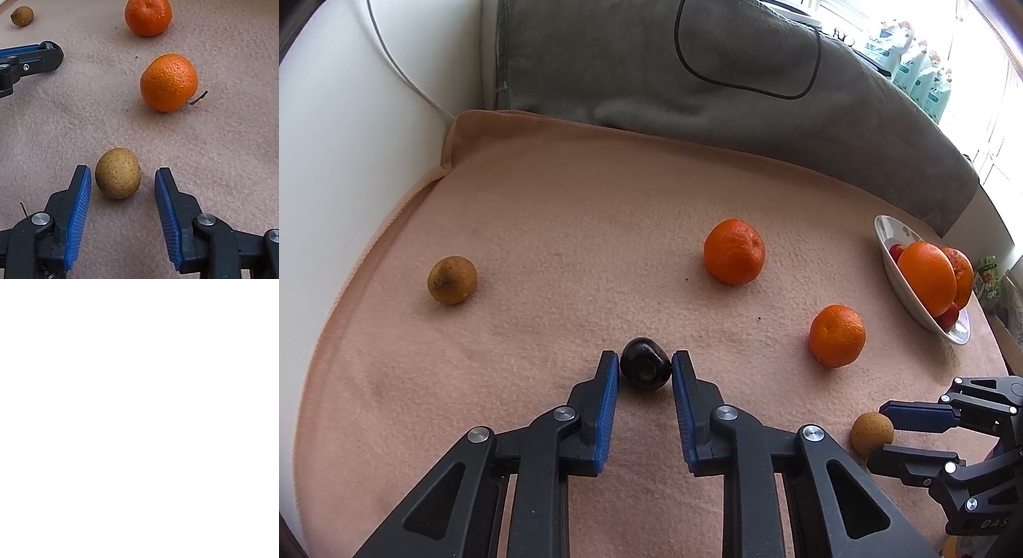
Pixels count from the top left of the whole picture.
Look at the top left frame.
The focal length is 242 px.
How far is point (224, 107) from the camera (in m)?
0.147
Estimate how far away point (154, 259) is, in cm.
10.6
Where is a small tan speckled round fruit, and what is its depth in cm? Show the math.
Location: (118, 173)
Opposite edges: (113, 148), (122, 200)
Size in the image = sqrt((122 - 113)^2 + (200 - 148)^2) = 53 px
Physical size ≈ 2.8 cm
Distance = focal length * physical size / size in the image = 242 * 2.8 / 53 = 12.8 cm
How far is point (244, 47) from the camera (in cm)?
16.9
